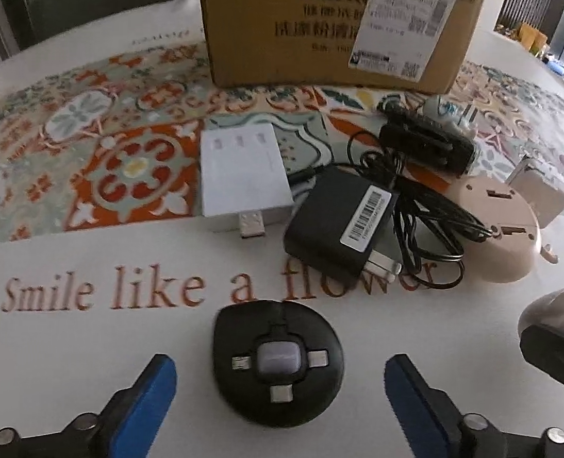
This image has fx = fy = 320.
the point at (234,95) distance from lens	25.8 centimeters
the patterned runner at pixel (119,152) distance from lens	22.0 centimeters
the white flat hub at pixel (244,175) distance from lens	18.1 centimeters
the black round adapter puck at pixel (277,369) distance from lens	11.1 centimeters
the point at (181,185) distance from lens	19.9 centimeters
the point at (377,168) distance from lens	19.2 centimeters
